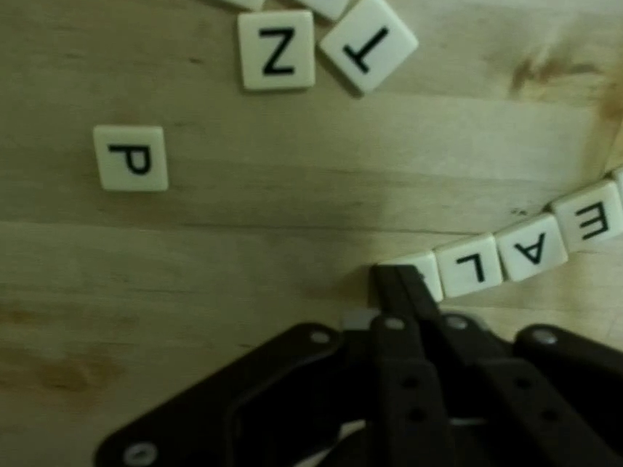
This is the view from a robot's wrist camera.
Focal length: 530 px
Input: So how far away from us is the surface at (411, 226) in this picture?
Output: The surface at (411, 226) appears at a camera distance of 6.6 inches.
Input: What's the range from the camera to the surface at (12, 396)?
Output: The surface at (12, 396) is at a depth of 7.6 inches.
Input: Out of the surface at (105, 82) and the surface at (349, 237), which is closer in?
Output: The surface at (105, 82) and the surface at (349, 237) differ in depth, and the closer of them is the surface at (105, 82).
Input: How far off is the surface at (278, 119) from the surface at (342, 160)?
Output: The distance separating the surface at (342, 160) and the surface at (278, 119) is roughly 0.9 inches.
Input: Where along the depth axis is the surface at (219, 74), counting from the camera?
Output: The surface at (219, 74) sits 5.6 inches from the camera.
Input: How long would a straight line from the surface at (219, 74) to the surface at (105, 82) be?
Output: The distance separating the surface at (219, 74) and the surface at (105, 82) is roughly 1.2 inches.
